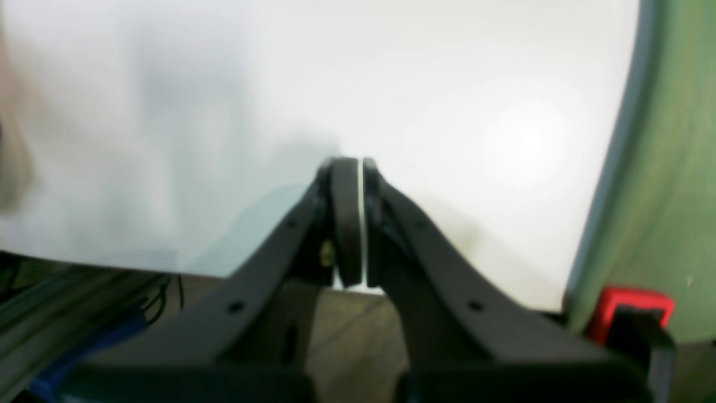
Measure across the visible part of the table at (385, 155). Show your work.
Physical size ~ 26.9 cm
Edge pixels: (32, 155), (604, 155)
Apparent size = 604 - 32 = 572 px
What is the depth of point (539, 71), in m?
0.12
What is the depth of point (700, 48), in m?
0.11
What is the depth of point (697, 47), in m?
0.11
